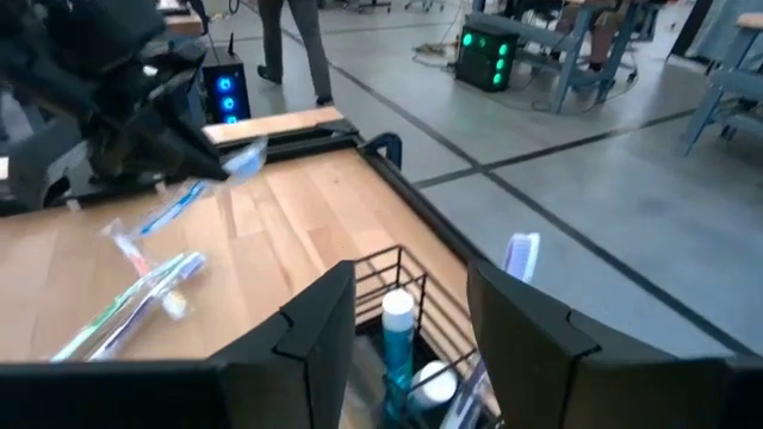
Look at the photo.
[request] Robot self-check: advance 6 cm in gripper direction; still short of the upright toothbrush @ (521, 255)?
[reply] Yes
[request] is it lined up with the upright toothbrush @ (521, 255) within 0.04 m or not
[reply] No
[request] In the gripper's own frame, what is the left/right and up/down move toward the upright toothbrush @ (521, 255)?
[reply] 7.3 cm right / 4.8 cm down
